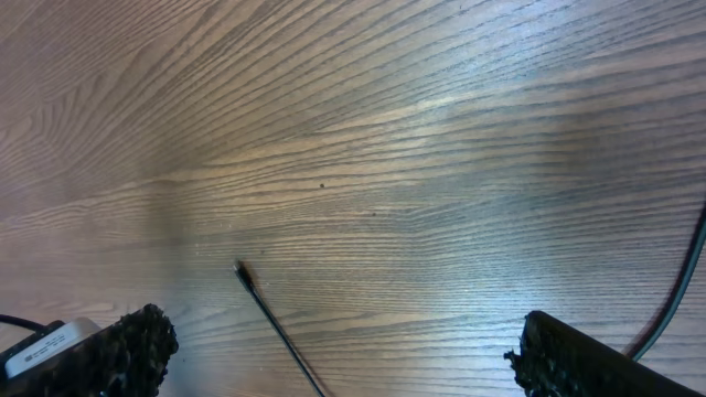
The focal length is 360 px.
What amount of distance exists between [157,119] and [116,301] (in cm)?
31.9

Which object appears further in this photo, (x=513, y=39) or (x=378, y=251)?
(x=378, y=251)

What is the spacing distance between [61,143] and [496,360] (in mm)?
547

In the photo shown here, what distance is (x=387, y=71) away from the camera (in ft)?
0.789

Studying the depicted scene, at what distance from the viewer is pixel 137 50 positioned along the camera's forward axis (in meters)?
0.340

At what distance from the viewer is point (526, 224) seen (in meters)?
0.232

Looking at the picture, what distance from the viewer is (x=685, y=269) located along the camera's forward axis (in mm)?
200

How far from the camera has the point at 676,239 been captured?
19.9 cm

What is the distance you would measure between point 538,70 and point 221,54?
0.239 metres

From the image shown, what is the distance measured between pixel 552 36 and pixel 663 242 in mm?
132

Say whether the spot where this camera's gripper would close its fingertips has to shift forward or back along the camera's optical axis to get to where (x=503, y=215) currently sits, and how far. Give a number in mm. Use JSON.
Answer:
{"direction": "forward", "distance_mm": 142}

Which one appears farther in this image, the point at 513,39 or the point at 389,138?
the point at 389,138

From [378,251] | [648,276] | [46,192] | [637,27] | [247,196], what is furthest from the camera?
[46,192]

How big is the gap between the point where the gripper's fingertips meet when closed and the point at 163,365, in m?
0.049

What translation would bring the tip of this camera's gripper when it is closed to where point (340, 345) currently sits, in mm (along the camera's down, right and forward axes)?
(108, -9, 248)

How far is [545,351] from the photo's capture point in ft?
0.278

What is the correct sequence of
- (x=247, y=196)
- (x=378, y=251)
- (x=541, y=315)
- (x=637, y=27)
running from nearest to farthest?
(x=541, y=315) < (x=637, y=27) < (x=378, y=251) < (x=247, y=196)

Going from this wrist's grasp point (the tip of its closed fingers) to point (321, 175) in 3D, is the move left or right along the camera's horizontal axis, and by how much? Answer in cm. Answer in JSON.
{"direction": "left", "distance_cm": 2.3}

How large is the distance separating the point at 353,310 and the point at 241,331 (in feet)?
0.528

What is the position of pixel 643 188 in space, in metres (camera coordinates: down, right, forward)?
(-0.005, 0.164, 0.198)

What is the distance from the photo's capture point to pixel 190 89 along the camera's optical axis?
32.5cm

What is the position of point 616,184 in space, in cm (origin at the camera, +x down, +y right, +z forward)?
(-0.7, 15.2, 20.3)

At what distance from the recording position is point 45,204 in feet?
1.713

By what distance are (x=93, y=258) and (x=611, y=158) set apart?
0.613 m

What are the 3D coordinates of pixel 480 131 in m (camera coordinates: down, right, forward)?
(-0.041, 0.083, 0.227)

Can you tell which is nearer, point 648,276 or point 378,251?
point 648,276

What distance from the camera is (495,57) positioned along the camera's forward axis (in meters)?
0.210
